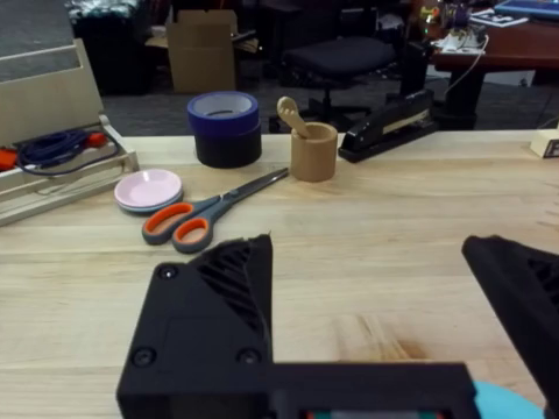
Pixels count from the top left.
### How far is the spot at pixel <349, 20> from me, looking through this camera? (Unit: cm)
253.1

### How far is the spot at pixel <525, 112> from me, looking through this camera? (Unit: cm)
270.1

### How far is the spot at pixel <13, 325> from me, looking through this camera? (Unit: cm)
36.4

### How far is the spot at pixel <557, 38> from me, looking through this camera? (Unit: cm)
148.7

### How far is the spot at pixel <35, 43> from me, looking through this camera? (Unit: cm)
371.9

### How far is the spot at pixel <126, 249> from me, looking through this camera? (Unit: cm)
44.6

